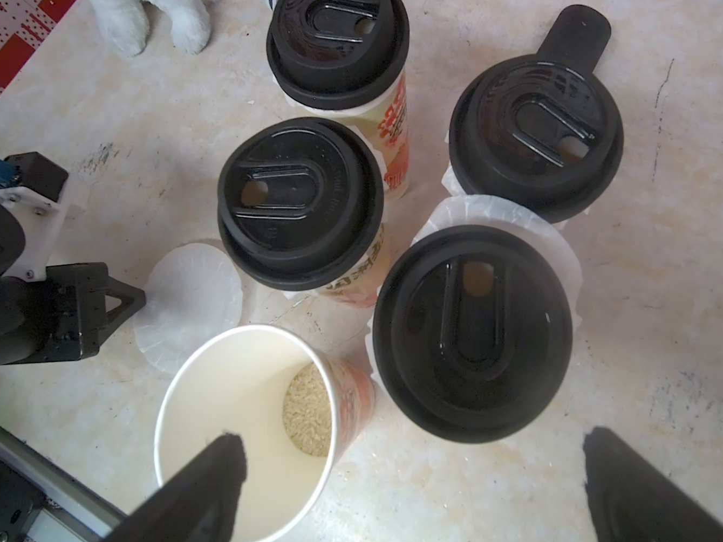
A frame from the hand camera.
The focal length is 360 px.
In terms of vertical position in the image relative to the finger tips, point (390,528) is further down.
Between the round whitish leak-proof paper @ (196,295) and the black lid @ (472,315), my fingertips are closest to the black lid.
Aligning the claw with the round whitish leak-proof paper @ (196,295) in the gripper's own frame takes 22.0 cm to the left and 10.9 cm down.
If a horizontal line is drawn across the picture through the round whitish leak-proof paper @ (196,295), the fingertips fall below it.
